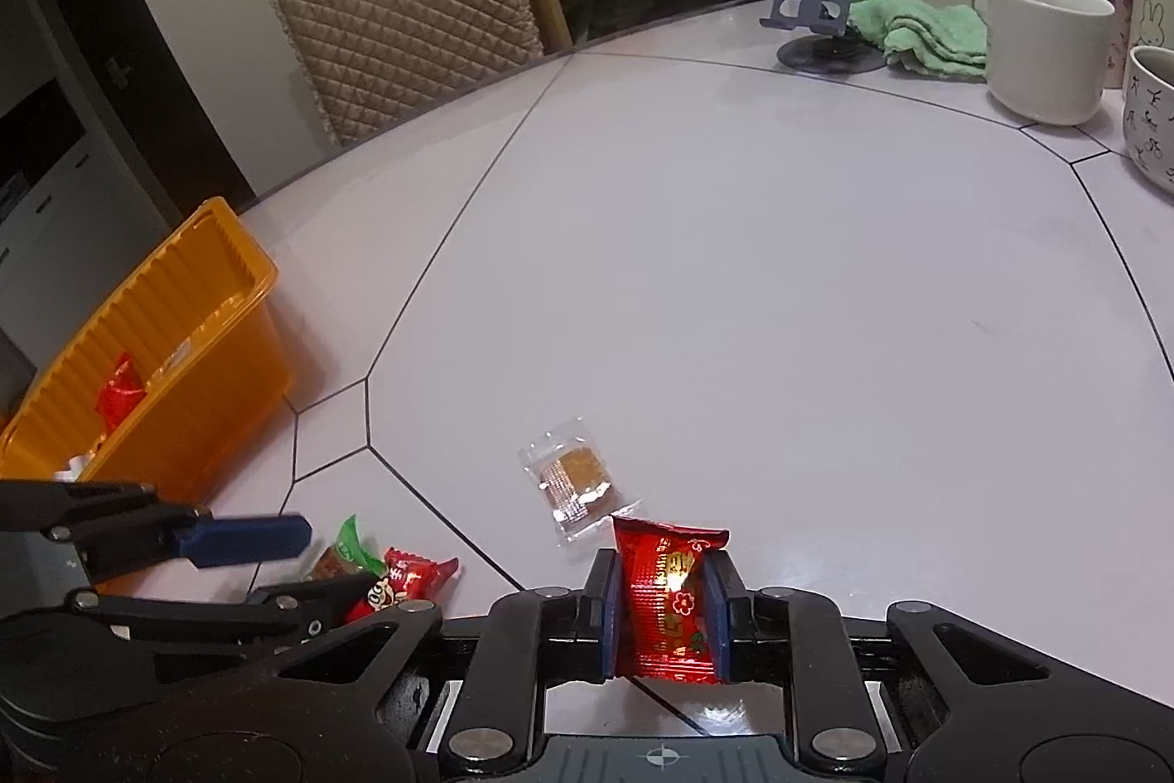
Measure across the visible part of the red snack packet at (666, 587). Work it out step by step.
Physical size: about 3.7 cm
Edge pixels: (659, 678), (671, 526)
Apparent size = sqrt((671 - 659)^2 + (678 - 526)^2) = 152 px
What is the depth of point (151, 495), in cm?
16.9
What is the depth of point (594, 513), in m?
0.209
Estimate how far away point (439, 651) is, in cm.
8.5
